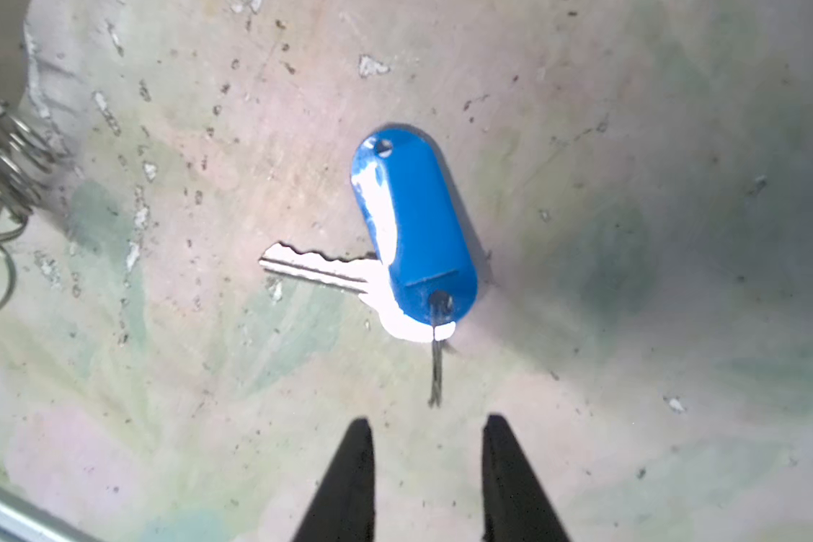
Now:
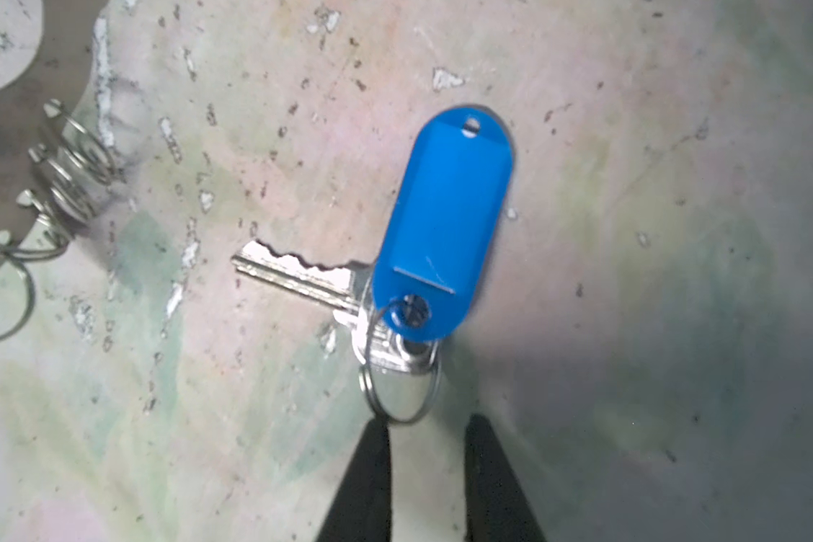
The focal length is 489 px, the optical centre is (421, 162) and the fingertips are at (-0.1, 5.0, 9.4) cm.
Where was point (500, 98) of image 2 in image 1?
[423, 87]
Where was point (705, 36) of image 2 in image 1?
[614, 37]
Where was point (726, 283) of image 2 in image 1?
[609, 251]
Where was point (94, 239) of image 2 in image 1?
[49, 207]
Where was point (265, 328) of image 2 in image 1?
[219, 280]
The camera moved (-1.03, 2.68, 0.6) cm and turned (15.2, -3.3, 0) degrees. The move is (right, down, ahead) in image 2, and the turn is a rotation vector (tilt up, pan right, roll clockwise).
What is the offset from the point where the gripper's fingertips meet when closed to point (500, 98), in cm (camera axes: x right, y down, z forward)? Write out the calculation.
Match in image 1: (423, 87)
Lens distortion: small
Without the rotation = (423, 87) rotated by (-15.2, 3.3, 0) degrees = (451, 218)
Disparity in y = 218 - 98 = 120 px
Pixels from centre = 218 - 162 = 56 px
Depth = (focal length × move down - pixels from centre × move ahead) / disparity = (489 × 2.68 - 56 × 0.6) / 120 = (1310.52 - 33.6) / 120 = 1276.92 / 120 = 10.6 cm
Right of the camera = (x - centre x) × depth / focal length = (500 - 421) × 10.6 / 489 = 1.7 cm
Down from the camera = (y - centre y) × depth / focal length = (98 - 162) × 10.6 / 489 = -1.4 cm
Offset = (right, down, depth) - fingertips = (1.7, -1.4, 10.6) - (-0.1, 5.0, 9.4) = (1.8, -6.4, 1.2) cm
Between the fingers? no
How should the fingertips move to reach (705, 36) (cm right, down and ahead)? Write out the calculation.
Match in image 1: (614, 37)
Lens distortion: small
Without the rotation = (614, 37) rotated by (-15.2, 3.3, 0) degrees = (641, 168)
Disparity in y = 168 - 36 = 132 px
Pixels from centre = 168 - 162 = 6 px
Depth = (focal length × move down - pixels from centre × move ahead) / disparity = (489 × 2.68 - 6 × 0.6) / 132 = (1310.52 - 3.6) / 132 = 1306.92 / 132 = 9.9 cm
Right of the camera ≈ 5.8 cm
Down from the camera ≈ -2.4 cm
Offset = (right, down, depth) - fingertips = (5.8, -2.4, 9.9) - (-0.1, 5.0, 9.4) = (5.9, -7.4, 0.5) cm
Between the fingers? no
